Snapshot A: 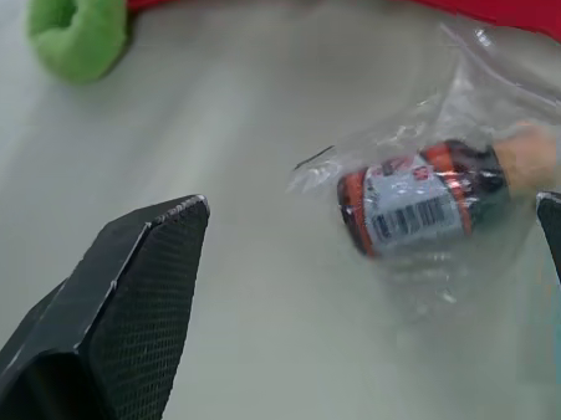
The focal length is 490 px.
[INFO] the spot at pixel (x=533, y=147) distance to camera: 14.3 centimetres
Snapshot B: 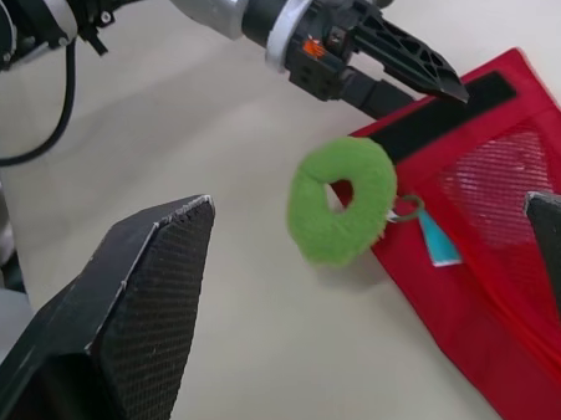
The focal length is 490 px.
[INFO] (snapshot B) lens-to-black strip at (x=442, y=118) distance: 31.4 centimetres
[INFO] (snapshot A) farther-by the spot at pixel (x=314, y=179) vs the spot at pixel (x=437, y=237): 2.4 centimetres
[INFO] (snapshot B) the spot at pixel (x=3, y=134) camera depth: 35.1 centimetres
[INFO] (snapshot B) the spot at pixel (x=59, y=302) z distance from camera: 6.6 centimetres
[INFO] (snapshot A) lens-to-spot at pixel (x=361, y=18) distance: 18.8 centimetres
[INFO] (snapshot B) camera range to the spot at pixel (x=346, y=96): 31.4 centimetres
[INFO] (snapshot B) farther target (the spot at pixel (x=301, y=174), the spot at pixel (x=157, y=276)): The spot at pixel (x=301, y=174)
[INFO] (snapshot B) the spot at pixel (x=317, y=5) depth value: 28.1 centimetres
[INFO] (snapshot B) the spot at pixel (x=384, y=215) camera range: 27.9 centimetres
